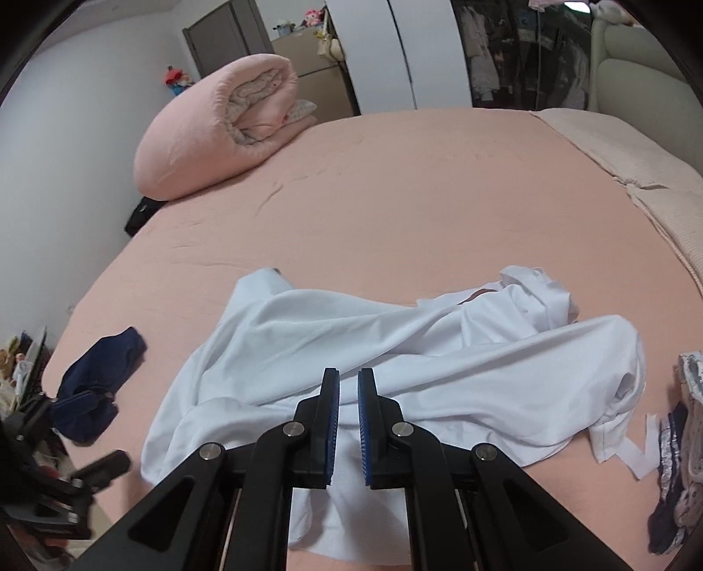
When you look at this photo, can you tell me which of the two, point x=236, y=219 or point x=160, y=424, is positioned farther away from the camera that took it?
point x=236, y=219
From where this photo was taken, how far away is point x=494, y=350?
15.7 cm
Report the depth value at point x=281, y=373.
18.8 cm
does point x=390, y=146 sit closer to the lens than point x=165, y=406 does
no
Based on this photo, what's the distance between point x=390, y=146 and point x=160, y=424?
68.3 cm
